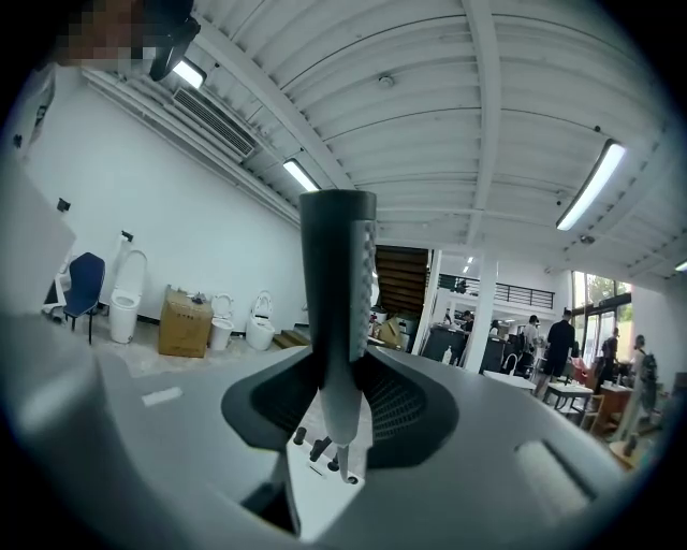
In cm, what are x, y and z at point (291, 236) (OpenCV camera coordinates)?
(-113.1, -72.8, 348.6)

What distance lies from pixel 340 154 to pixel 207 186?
2.07m

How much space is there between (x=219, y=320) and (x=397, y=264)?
3818mm

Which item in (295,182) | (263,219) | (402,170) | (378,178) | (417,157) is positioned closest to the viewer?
(417,157)

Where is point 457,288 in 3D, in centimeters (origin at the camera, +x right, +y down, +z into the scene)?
(591.8, 96.8, 728.1)

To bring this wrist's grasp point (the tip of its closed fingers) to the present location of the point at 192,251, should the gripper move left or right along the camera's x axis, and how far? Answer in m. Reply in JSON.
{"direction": "left", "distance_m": 2.255}

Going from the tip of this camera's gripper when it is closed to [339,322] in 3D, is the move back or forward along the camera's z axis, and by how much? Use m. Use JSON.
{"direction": "back", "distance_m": 0.029}

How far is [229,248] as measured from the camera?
242.6 centimetres

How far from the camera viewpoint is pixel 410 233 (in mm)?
3011

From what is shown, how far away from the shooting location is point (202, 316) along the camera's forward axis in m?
1.56

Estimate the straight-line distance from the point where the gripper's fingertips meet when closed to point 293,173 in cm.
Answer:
214.5

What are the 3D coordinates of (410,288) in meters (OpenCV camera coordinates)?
(1.786, 0.494, 4.048)

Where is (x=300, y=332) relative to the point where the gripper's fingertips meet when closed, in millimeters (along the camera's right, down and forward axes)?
(-1035, 1499, 3682)

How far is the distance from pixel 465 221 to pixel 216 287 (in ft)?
13.69

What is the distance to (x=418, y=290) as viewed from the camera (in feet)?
12.92

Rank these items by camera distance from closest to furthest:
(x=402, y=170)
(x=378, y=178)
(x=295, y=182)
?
(x=402, y=170) → (x=378, y=178) → (x=295, y=182)

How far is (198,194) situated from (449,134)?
10.658ft

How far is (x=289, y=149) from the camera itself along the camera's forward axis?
184.4 centimetres

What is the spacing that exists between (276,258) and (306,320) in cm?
198.2

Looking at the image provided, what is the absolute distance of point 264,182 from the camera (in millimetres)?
2731

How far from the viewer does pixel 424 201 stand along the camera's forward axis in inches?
81.79

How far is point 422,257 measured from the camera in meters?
3.36

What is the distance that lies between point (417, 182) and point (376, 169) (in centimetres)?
54.1

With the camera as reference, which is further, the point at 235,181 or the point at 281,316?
the point at 281,316

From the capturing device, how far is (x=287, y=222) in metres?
3.34

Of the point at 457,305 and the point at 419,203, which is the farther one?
the point at 457,305

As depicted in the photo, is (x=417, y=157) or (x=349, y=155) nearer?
(x=417, y=157)
